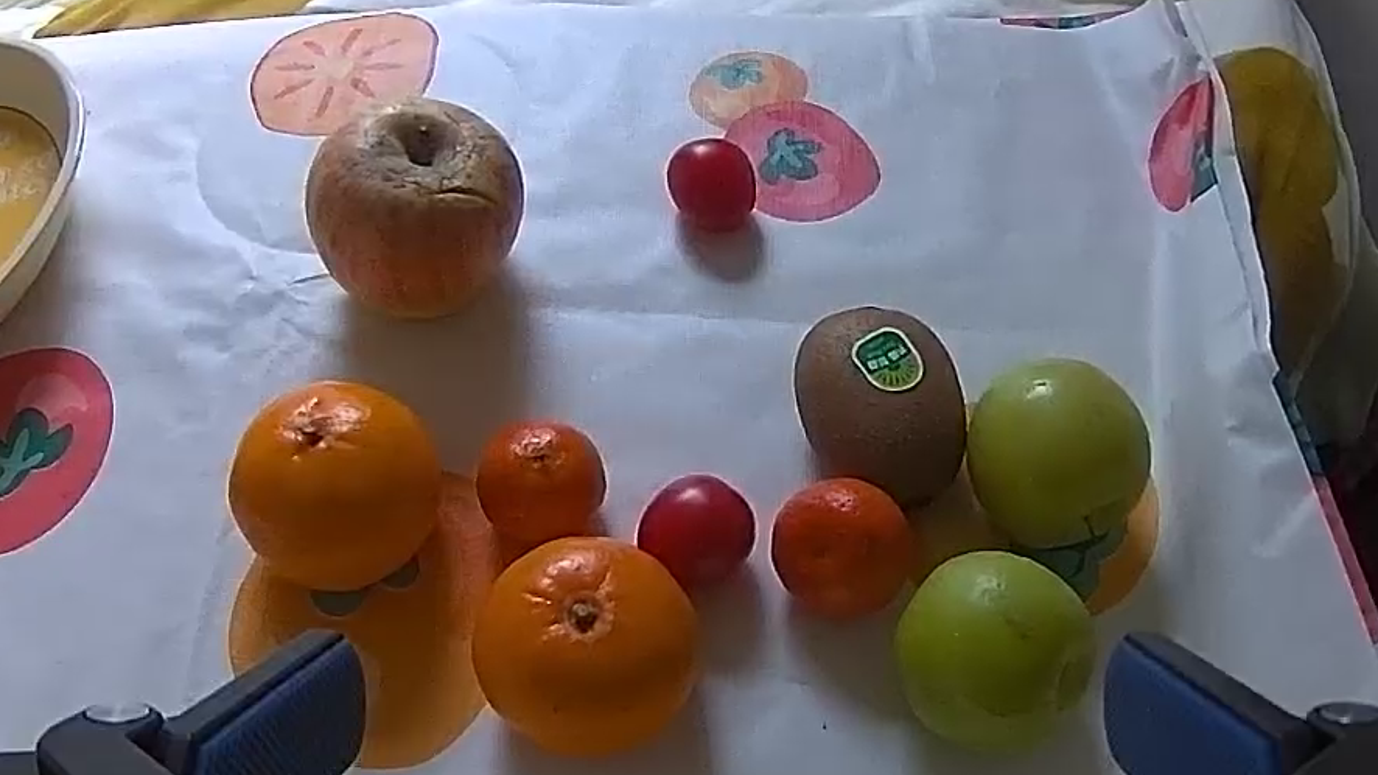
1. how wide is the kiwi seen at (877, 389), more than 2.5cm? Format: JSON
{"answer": true}
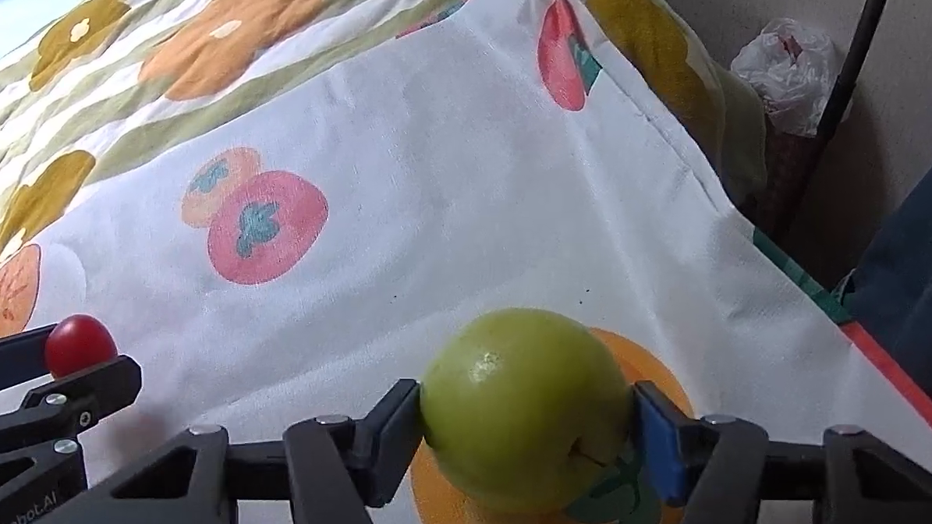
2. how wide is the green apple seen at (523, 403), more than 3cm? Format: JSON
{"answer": true}
